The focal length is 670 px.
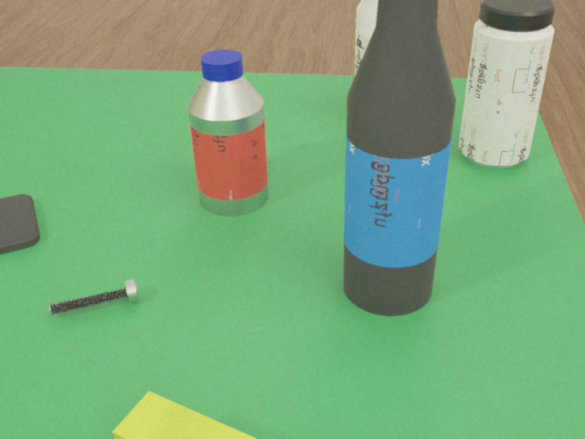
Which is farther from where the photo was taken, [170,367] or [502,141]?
[502,141]

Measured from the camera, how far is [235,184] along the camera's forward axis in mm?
507

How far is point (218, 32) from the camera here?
2.69 m

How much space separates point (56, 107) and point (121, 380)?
1.321ft

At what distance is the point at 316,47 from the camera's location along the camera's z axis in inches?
99.33

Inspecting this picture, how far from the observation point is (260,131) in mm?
499

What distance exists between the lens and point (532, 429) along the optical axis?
0.35 metres

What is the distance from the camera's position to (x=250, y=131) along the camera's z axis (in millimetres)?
489

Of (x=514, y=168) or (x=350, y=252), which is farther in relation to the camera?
(x=514, y=168)

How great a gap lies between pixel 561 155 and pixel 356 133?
159.8 centimetres

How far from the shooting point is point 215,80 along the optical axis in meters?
0.47

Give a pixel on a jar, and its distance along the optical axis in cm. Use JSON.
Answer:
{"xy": [505, 80], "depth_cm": 52.3}

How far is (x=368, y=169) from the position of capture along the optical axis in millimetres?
372

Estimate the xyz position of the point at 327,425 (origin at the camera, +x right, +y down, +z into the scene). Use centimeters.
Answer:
(1.9, 11.1, 35.8)

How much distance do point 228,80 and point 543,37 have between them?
242 mm

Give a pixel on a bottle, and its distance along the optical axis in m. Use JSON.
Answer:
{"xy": [228, 137], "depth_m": 0.484}

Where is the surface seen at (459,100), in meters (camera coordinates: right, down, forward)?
(0.172, -0.123, 0.687)

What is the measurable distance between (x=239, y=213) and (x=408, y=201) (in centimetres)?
18.1

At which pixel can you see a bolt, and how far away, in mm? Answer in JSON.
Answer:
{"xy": [97, 298], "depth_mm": 432}

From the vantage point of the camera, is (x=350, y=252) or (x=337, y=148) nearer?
(x=350, y=252)
